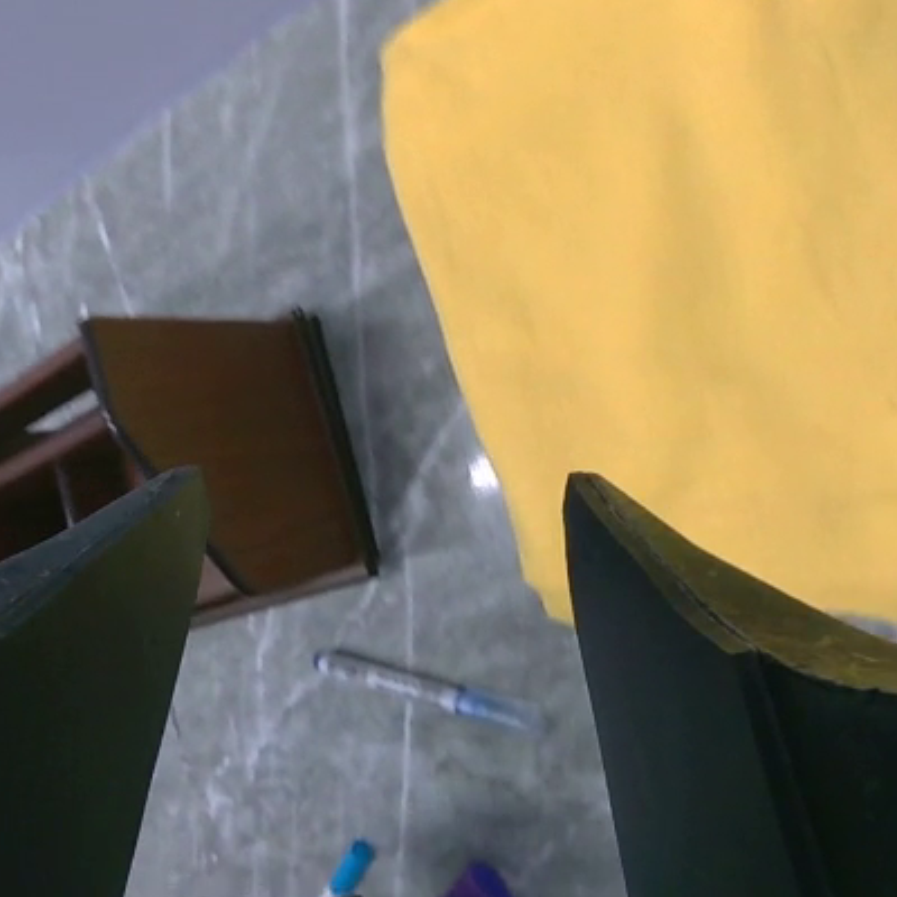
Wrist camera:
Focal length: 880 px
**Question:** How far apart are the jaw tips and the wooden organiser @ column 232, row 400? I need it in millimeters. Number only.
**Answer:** 274

